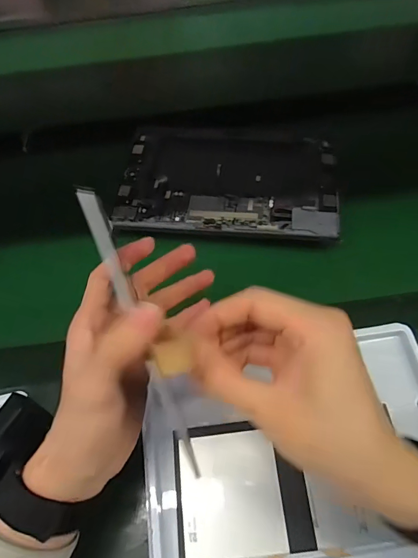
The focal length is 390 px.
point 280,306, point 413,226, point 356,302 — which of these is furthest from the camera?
point 413,226

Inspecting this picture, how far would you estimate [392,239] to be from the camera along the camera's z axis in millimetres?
496

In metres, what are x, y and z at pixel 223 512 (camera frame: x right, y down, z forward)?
(0.011, 0.174, 0.294)

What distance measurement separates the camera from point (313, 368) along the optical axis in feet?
0.67

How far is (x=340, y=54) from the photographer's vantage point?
65.7 cm

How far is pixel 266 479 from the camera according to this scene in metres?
0.30

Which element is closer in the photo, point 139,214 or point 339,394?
point 339,394

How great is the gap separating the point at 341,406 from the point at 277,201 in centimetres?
28.2

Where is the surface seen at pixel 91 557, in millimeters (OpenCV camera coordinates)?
(-90, 212, 300)

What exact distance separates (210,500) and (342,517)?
96mm

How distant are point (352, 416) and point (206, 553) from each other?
0.555 ft

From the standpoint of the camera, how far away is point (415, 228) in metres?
0.50

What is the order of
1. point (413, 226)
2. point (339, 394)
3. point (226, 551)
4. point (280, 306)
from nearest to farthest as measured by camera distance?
1. point (339, 394)
2. point (280, 306)
3. point (226, 551)
4. point (413, 226)

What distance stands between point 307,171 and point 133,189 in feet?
0.67

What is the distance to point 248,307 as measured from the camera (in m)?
0.23

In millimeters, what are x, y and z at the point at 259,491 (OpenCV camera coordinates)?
(38, 161, 298)

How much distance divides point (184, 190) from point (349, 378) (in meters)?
0.32

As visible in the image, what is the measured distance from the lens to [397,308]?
0.38 m

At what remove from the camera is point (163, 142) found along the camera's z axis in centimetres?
50.6

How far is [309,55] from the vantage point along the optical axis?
659 millimetres

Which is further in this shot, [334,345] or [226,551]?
[226,551]

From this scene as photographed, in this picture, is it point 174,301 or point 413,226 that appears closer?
point 174,301

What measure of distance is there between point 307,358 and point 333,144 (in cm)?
35.4
